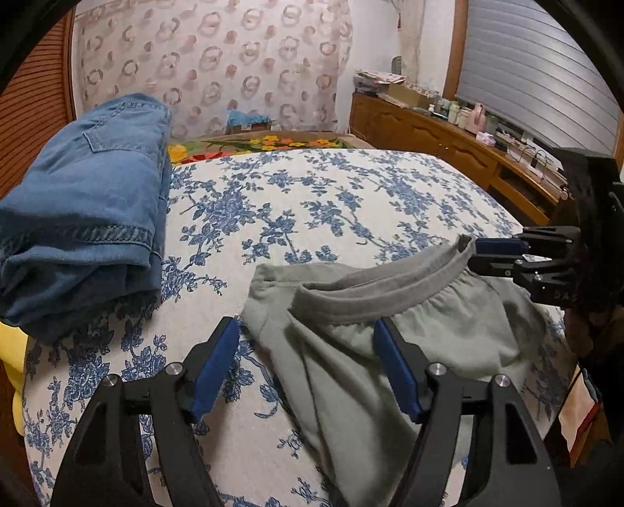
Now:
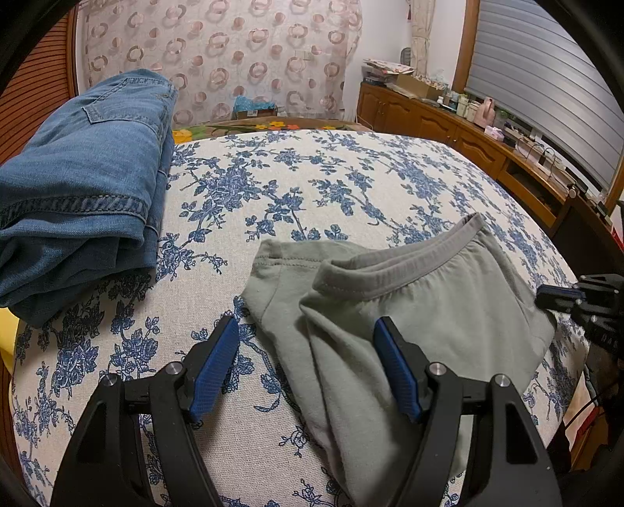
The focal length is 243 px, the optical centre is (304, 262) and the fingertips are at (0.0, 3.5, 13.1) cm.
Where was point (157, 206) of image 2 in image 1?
[159, 231]
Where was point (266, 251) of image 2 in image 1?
[261, 274]
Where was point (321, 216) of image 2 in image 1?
[312, 238]
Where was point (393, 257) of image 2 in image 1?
[378, 276]
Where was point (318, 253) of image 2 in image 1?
[308, 275]
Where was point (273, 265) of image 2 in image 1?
[268, 287]
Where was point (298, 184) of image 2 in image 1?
[290, 207]
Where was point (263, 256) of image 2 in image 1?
[258, 279]
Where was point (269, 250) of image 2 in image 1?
[264, 274]
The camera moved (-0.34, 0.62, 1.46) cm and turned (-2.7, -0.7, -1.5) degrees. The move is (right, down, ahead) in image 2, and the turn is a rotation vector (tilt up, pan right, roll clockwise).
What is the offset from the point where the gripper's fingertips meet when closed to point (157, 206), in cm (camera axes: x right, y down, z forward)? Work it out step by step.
Match in image 1: (159, 231)
Lens distortion: too large to triangulate
Depth by eye ≈ 14.5 cm
Right of the camera ≈ -10.4 cm
Down from the camera ≈ -3.9 cm
Offset = (right, down, depth) - fingertips = (-10.4, -3.9, 14.5) - (0.0, 3.5, 13.1) = (-10.4, -7.4, 1.4) cm
Between the fingers? no
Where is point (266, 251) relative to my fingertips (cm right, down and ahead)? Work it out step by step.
Match in image 1: (261, 274)
Lens distortion: small
With the camera's turn undone = (261, 274) rotated by (2.7, 0.7, 1.5) degrees = (264, 261)
Disparity in y = 261 - 251 = 10 px
Pixels from centre = 261 - 262 = -1 px
Depth = (focal length × move down - pixels from centre × move ahead) / disparity = (243 × 0.62 - (-1) × 1.46) / 10 = (150.66 - (-1.46)) / 10 = 152.12 / 10 = 15.2 cm
Right of the camera = (x - centre x) × depth / focal length = (266 - 304) × 15.2 / 243 = -2.4 cm
Down from the camera = (y - centre y) × depth / focal length = (251 - 262) × 15.2 / 243 = -0.7 cm
Offset = (right, down, depth) - fingertips = (-2.4, -0.7, 15.2) - (0.0, 3.5, 13.1) = (-2.4, -4.2, 2.1) cm
Between the fingers? no
